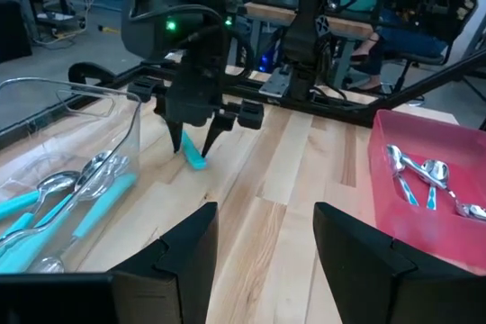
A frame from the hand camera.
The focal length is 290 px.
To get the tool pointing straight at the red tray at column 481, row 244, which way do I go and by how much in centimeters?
right by 24.3 / down by 12.6

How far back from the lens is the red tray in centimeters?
30.2

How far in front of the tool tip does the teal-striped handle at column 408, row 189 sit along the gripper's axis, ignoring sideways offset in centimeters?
29.2

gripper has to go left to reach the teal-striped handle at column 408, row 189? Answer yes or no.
no

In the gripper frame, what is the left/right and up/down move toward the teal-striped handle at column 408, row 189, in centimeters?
right by 23.6 / down by 12.4

